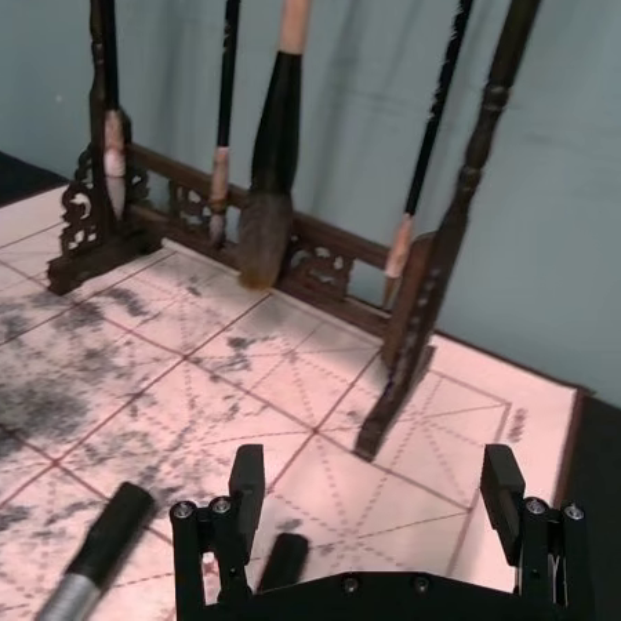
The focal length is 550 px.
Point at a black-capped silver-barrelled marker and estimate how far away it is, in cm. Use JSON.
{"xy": [117, 527], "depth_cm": 23.6}
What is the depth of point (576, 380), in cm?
40.5
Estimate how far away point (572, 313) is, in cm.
38.7
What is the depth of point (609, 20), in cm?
30.5
